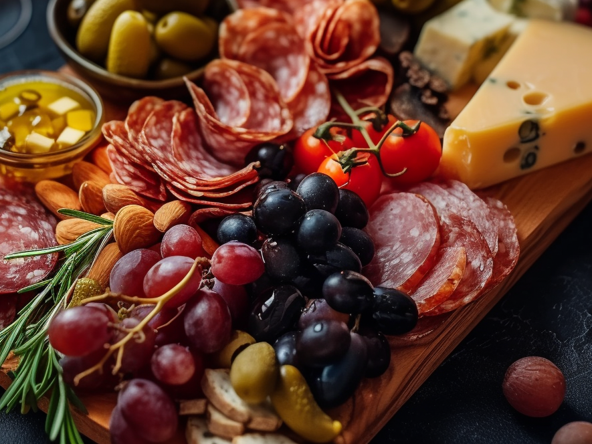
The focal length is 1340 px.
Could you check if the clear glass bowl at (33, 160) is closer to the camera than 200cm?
yes
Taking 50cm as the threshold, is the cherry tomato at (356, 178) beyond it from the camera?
yes
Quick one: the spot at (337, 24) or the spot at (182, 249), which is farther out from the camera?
spot at (337, 24)
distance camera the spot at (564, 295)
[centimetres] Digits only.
68.5
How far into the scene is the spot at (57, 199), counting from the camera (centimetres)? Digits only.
67.3
